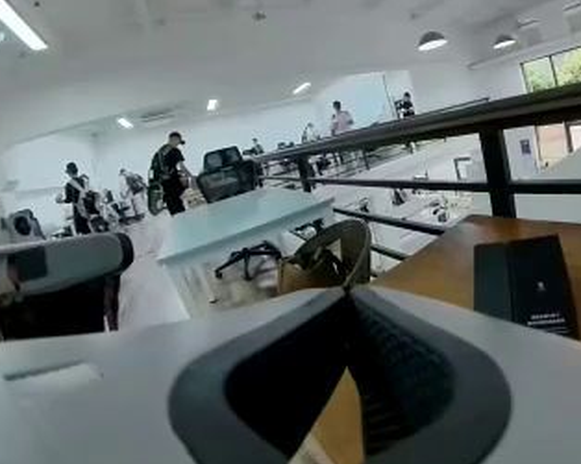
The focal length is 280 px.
In this picture, how far from the camera is the spot at (363, 93)? A rough figure will do.
Roughly 517 cm.
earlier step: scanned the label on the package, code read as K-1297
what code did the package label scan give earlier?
K-1297
how far the spot at (160, 6) from the spot at (578, 45)
A rough figure will do.
Roughly 819 cm.
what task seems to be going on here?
unclear, maybe moving the gripper around an office
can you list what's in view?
there are dark gripper fingers, a pale table, office chairs, a brown bag-like item, a black box-like item on a wooden surface, a dark railing, ceiling lights and several people in the background.
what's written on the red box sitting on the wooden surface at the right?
the box-like thing on the wooden surface is black, not red, and its small pale writing is too blurry to read.
Tell me which of the spot seen at (526, 285) and the spot at (361, 13) is more distant from the lens.
The spot at (361, 13).
